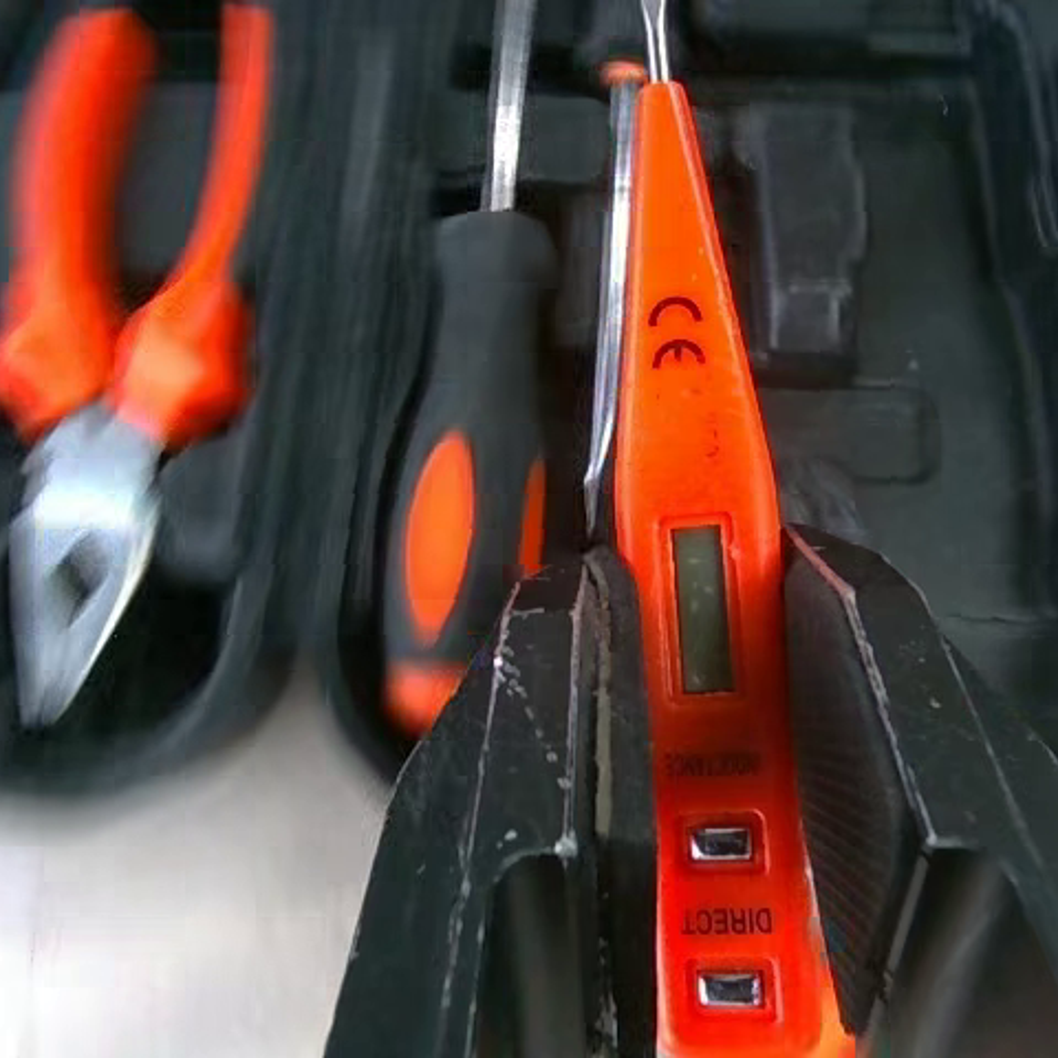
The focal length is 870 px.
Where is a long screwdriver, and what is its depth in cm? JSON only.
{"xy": [743, 975], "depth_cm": 8.8}
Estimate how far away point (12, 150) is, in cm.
14.9
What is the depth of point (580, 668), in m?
0.068
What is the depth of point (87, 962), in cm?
14.4
